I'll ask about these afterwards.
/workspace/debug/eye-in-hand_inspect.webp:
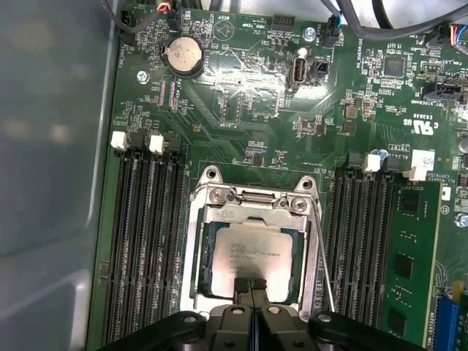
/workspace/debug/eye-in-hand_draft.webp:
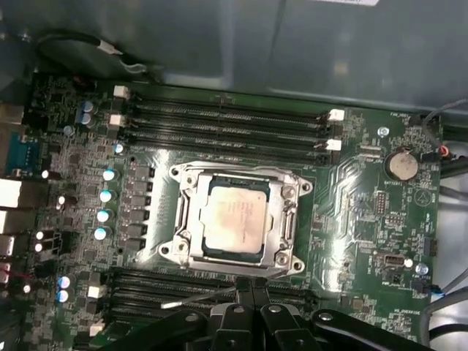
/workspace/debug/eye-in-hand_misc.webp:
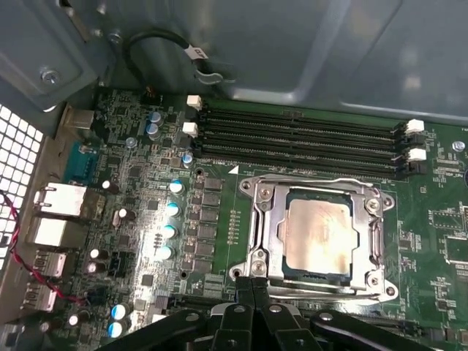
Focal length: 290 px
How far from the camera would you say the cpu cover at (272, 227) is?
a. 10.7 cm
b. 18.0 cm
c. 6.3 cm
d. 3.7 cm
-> b.
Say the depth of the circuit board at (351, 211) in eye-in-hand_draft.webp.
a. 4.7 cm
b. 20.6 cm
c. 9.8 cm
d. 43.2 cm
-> b.
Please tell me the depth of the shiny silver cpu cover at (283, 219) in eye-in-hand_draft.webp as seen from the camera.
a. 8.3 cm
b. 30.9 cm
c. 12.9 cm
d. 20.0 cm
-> d.
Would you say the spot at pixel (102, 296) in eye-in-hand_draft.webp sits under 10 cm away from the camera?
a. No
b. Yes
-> a.
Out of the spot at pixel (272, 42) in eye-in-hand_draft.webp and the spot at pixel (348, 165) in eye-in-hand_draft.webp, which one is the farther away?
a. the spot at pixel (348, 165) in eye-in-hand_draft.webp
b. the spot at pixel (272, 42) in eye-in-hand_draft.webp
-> a.
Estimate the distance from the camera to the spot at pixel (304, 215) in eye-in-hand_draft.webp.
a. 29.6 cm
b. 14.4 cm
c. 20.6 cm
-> c.
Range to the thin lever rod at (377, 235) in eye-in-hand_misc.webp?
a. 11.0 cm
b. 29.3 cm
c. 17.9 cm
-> c.
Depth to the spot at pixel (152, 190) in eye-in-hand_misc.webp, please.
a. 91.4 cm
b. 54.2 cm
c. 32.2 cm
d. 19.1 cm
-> d.
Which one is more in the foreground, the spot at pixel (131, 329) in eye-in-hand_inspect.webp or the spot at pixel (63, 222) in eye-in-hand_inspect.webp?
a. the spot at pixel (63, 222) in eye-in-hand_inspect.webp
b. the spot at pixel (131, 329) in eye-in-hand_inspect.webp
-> a.
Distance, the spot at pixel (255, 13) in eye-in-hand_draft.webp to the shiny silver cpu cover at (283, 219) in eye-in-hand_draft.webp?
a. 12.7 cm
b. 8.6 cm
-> a.
